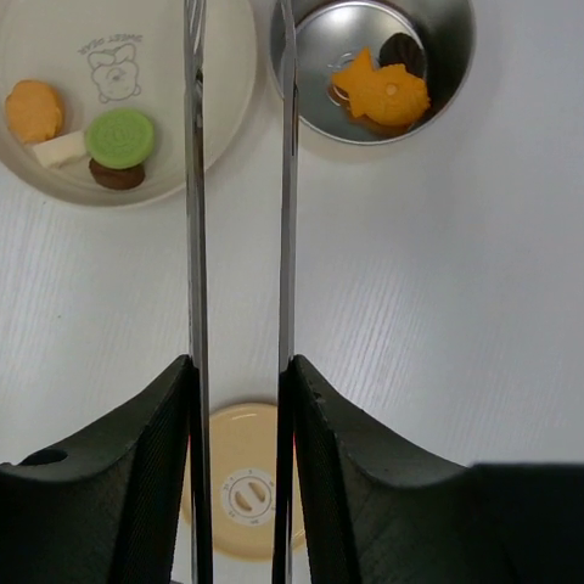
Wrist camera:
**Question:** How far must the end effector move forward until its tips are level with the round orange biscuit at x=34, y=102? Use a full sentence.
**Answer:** Depth-wise, along the approach, the round orange biscuit at x=34, y=102 lies in front of the fingers by 220 mm.

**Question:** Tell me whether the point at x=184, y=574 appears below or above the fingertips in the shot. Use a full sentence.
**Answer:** In the shot, the point at x=184, y=574 is below the fingertips.

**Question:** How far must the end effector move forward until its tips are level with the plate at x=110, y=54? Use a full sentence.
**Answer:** Depth-wise, along the approach, the plate at x=110, y=54 lies in front of the fingers by 255 mm.

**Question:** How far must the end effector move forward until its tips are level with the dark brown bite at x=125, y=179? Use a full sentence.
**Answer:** Depth-wise, along the approach, the dark brown bite at x=125, y=179 lies in front of the fingers by 186 mm.

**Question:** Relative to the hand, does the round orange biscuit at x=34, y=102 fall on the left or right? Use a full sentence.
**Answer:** To grasp the round orange biscuit at x=34, y=102, the jaws have to slide left.

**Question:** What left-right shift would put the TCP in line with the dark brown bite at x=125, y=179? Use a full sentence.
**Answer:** The lateral offset of the dark brown bite at x=125, y=179 from the gripper fingertips is 80 mm to the left.

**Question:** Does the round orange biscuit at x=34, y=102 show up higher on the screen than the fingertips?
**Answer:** Yes.

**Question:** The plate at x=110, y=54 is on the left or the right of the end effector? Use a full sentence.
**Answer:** Compared with the jaws, the plate at x=110, y=54 is off to the left.

